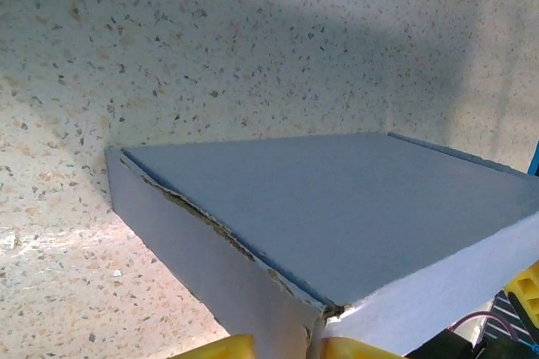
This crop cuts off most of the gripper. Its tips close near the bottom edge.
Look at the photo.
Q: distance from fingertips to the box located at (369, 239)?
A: 4.4 cm.
